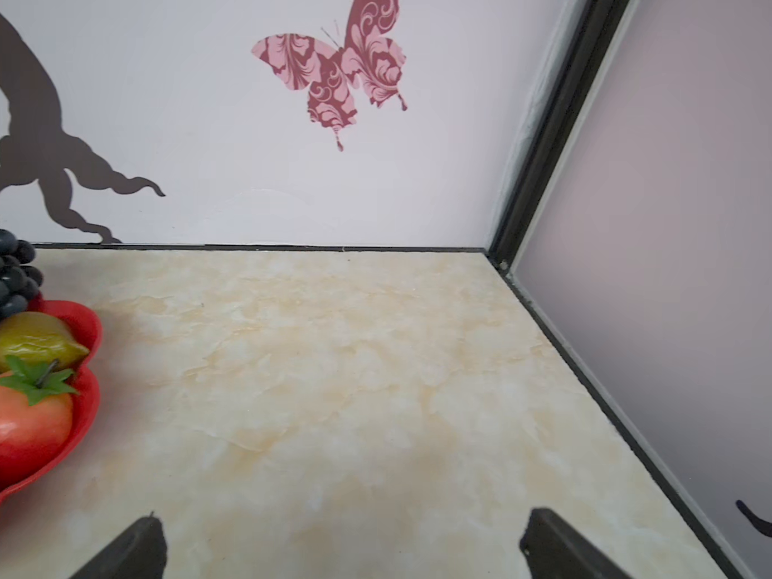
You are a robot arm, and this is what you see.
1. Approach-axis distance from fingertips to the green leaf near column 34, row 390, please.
12.9 centimetres.
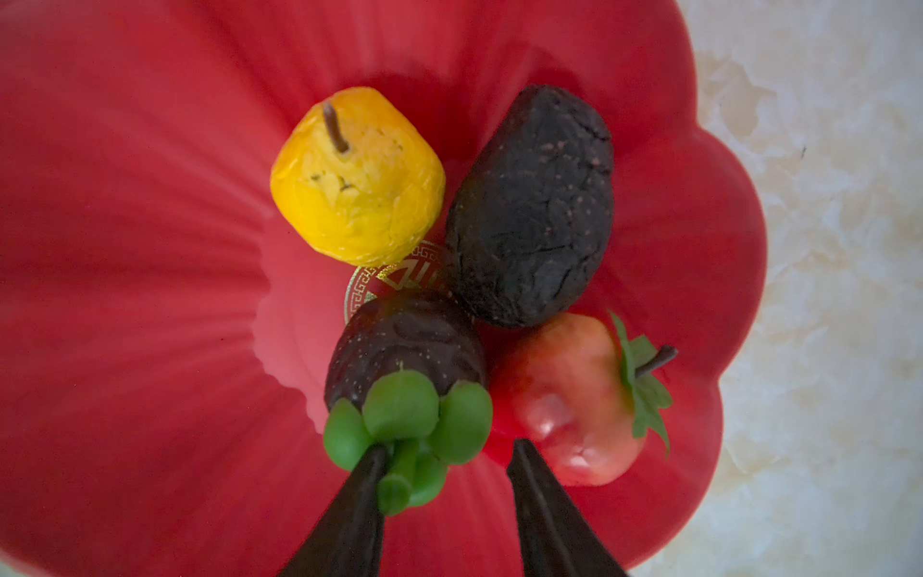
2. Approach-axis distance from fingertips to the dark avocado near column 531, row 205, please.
3.4 centimetres.
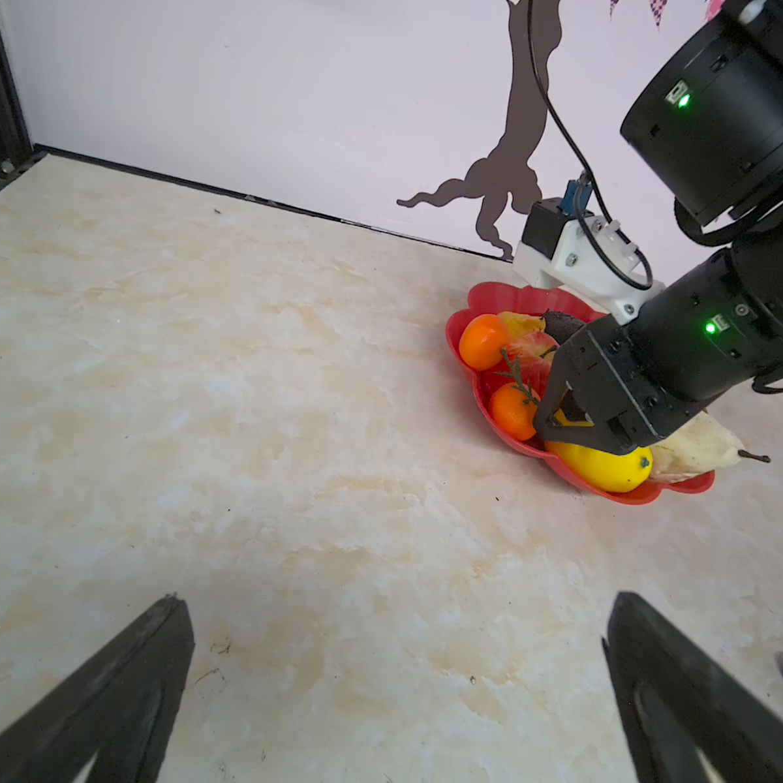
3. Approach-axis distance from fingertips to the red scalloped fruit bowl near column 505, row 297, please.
38.3 centimetres.
